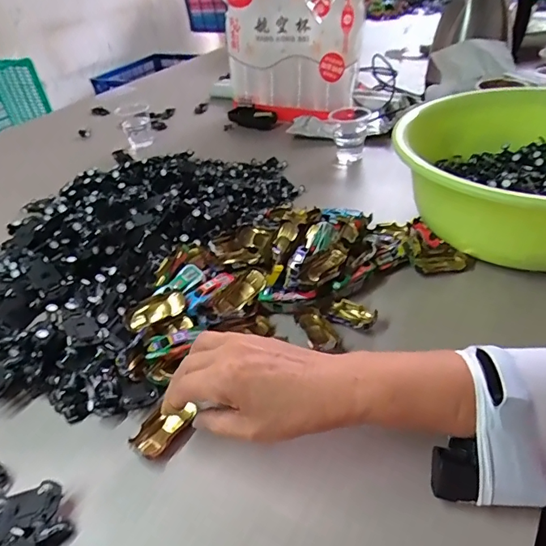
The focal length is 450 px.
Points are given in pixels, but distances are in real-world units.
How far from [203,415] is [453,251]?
13.98 inches

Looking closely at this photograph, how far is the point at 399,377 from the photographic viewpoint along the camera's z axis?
0.981 ft

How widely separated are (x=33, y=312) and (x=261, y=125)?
0.586m

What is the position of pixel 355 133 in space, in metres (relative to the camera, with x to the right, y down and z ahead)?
(0.139, -0.233, 0.751)

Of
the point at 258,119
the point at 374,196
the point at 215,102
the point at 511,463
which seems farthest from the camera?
the point at 215,102

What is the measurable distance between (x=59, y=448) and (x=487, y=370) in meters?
0.347

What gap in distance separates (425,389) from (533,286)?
0.288 metres

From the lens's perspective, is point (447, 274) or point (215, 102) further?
point (215, 102)

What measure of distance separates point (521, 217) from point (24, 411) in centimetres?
49.5

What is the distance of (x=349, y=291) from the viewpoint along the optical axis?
1.593 feet

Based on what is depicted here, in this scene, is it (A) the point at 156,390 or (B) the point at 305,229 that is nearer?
(A) the point at 156,390

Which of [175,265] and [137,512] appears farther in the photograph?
[175,265]

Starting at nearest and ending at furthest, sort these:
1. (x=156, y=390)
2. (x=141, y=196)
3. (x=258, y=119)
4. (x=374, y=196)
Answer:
(x=156, y=390) < (x=141, y=196) < (x=374, y=196) < (x=258, y=119)

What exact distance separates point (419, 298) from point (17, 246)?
1.687ft

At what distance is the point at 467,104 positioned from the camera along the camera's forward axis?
0.647 meters

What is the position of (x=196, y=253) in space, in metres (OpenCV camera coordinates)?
(-0.096, -0.025, 0.568)

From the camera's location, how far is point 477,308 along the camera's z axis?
52.5cm

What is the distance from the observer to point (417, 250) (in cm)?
53.1

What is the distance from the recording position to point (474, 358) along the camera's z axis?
1.025 feet

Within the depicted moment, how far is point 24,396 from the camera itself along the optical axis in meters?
0.426

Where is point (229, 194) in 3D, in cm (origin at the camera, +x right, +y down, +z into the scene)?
(-6.5, -11.6, 66.2)

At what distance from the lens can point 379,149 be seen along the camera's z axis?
2.588 ft

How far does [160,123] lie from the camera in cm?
101.8
